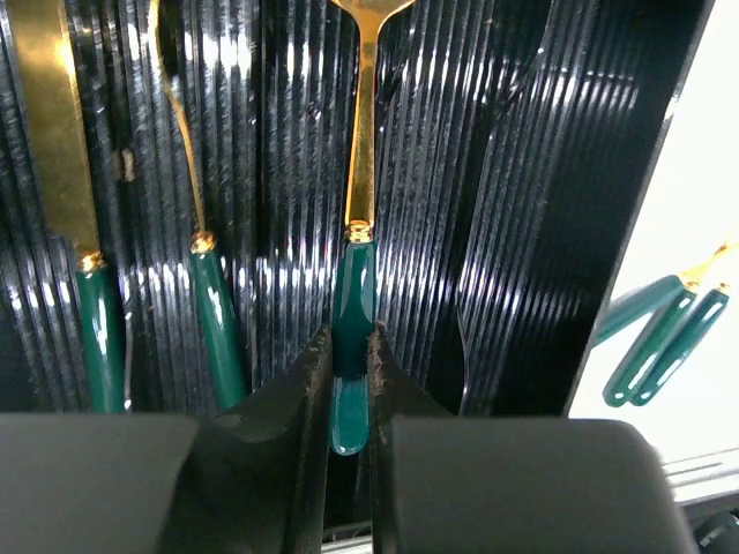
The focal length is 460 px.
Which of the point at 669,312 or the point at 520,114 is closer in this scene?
the point at 520,114

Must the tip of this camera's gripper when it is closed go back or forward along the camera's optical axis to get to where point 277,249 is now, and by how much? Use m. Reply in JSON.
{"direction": "forward", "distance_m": 0.024}

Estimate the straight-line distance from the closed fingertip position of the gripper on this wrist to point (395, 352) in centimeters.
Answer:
6.5

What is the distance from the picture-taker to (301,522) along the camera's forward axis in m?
0.064

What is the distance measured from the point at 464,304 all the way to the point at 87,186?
0.154m

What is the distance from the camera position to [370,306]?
0.133 m

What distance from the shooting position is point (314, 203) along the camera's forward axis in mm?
169

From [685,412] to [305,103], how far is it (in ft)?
1.042

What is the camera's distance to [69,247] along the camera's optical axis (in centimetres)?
15.3

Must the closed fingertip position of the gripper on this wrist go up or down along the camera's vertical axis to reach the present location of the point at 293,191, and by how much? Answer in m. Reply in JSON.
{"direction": "up", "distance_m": 0.050}

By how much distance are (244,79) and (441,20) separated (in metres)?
0.070

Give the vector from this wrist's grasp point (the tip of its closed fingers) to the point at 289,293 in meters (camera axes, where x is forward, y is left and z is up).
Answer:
(0.033, 0.026, 0.012)

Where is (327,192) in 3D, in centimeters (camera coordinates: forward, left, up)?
(16.9, 1.6, 3.3)

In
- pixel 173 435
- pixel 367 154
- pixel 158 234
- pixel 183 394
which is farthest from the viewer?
pixel 183 394

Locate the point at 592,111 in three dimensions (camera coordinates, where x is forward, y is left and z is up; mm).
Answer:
(172, -85, 65)

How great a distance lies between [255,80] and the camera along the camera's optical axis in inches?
5.77

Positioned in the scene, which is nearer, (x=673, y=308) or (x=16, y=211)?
(x=16, y=211)

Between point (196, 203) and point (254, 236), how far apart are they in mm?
23

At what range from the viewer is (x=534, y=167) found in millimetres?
188

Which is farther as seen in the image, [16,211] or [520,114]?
[520,114]

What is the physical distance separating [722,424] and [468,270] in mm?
266

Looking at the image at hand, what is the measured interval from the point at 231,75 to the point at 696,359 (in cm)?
30.6

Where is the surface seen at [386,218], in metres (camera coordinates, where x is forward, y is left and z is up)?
(0.181, -0.007, 0.025)

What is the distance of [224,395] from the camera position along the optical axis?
18.1 centimetres

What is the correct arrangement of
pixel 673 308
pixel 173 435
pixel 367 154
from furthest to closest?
pixel 673 308 > pixel 367 154 > pixel 173 435

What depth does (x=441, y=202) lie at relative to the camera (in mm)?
184

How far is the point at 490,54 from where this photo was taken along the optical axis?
16.4cm
